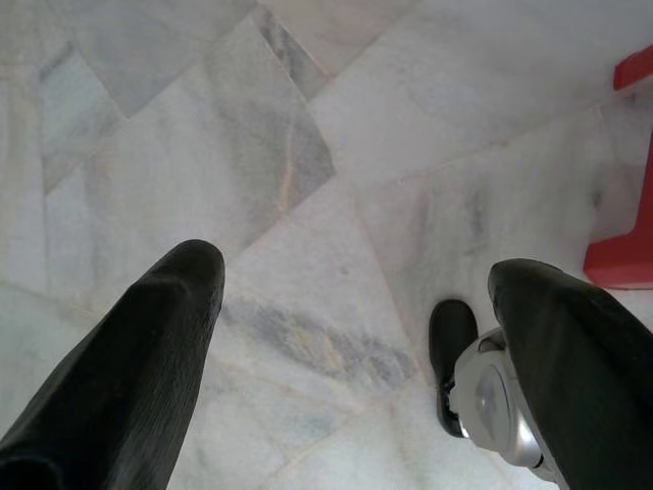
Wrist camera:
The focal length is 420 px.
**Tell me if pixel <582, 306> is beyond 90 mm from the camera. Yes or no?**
no

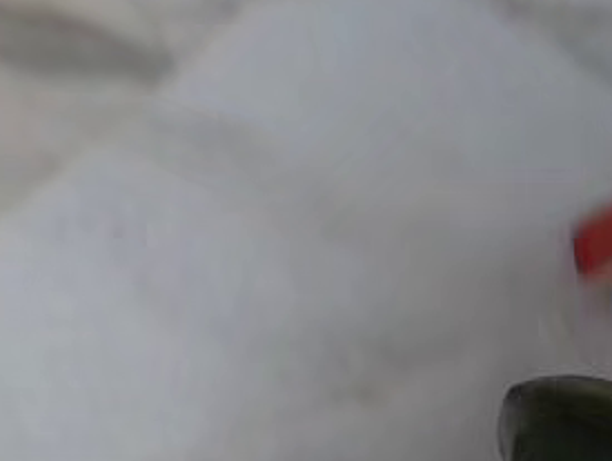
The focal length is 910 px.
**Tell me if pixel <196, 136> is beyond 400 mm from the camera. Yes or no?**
yes

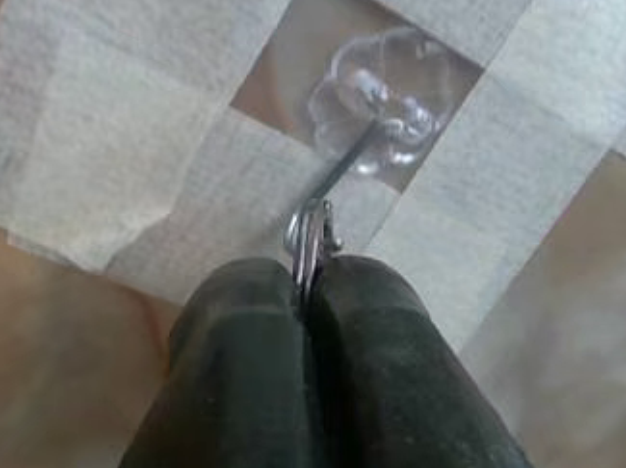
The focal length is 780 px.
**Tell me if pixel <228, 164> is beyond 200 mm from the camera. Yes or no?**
no

